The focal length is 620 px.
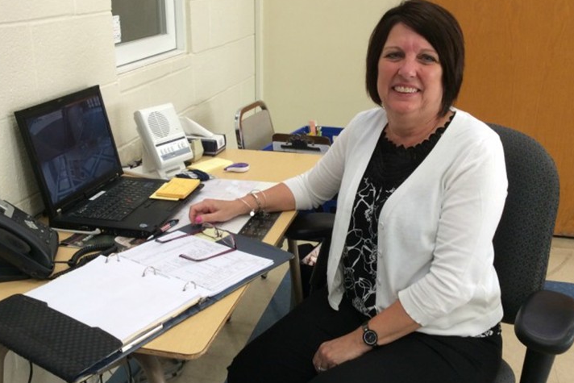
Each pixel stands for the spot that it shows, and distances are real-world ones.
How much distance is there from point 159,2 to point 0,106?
4.16ft

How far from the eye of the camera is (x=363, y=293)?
5.04 ft

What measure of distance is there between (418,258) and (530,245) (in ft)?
0.86

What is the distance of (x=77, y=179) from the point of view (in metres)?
1.70

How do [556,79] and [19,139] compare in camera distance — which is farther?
[556,79]

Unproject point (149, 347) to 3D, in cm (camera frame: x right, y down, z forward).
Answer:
(-24, 27, 108)

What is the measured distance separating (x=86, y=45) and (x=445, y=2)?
212cm

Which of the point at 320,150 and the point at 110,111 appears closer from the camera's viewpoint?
the point at 110,111

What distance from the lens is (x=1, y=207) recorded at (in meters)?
1.35

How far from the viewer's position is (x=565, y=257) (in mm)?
3245

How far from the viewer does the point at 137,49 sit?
91.8 inches

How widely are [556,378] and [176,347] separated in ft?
5.67

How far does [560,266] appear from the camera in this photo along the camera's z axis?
3135mm

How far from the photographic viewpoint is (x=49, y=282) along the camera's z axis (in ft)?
4.21

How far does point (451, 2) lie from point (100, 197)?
2299 millimetres

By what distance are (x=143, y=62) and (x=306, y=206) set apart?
95cm

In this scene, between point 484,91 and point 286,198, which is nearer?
point 286,198

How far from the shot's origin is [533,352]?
133cm

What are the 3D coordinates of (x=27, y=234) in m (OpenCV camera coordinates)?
(-0.55, 0.09, 1.29)

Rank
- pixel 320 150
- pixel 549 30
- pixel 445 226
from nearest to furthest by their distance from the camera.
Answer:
pixel 445 226 → pixel 320 150 → pixel 549 30

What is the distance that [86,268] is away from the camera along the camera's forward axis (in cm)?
132

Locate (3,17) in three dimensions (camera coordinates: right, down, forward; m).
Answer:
(-0.68, -0.42, 1.46)

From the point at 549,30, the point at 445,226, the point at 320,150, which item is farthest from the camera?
the point at 549,30
